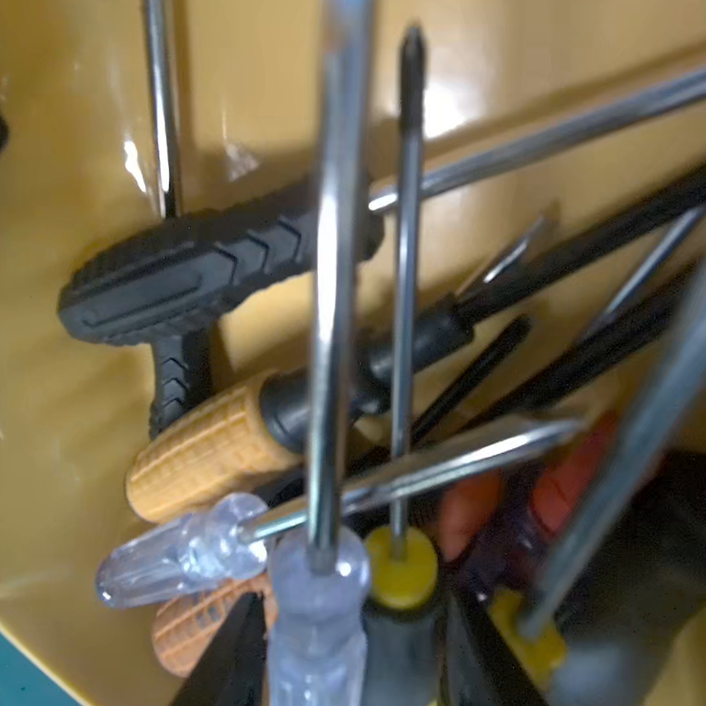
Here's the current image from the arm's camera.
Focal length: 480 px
The black handle near (169, 279) lies roughly 7.5cm from the fingertips.
